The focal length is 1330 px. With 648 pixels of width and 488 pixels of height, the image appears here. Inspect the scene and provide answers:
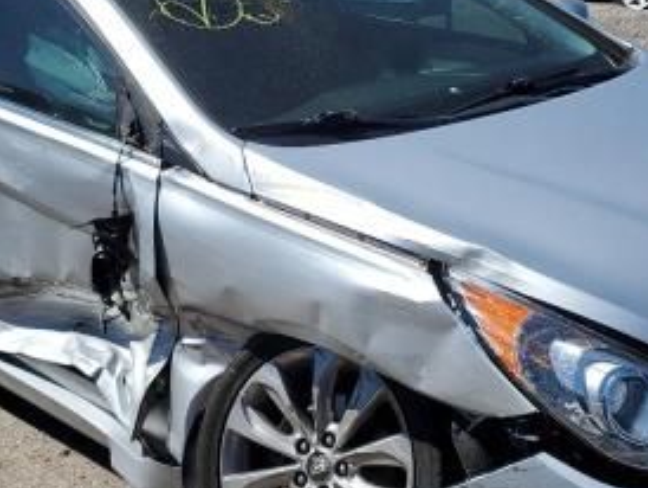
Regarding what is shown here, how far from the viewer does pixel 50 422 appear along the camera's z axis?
14.3 ft

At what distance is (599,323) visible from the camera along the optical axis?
246cm

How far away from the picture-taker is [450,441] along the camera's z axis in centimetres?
267

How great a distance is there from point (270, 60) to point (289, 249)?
31.7 inches

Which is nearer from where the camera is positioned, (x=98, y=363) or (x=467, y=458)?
(x=467, y=458)

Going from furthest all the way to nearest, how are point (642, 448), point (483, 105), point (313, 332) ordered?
point (483, 105)
point (313, 332)
point (642, 448)

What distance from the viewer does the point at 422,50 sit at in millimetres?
3815

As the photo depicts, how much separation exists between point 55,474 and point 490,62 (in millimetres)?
1772

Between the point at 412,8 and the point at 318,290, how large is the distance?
1469 millimetres

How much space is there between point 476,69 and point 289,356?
3.97 feet

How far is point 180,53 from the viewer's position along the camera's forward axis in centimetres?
345

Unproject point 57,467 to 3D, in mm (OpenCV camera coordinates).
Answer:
(-803, 676, 4046)

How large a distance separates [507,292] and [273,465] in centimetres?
81

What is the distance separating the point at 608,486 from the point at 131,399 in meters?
1.44

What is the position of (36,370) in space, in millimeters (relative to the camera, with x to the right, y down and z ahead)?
(-823, 364, 3854)

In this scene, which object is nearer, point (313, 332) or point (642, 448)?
point (642, 448)

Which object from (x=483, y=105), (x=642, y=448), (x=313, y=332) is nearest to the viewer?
(x=642, y=448)

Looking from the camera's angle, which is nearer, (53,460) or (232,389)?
(232,389)

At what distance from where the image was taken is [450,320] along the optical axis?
102 inches

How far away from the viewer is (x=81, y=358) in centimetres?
365

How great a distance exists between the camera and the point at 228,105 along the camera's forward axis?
331cm

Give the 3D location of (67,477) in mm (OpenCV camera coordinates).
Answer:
(-762, 693, 3982)

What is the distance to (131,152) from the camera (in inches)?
132
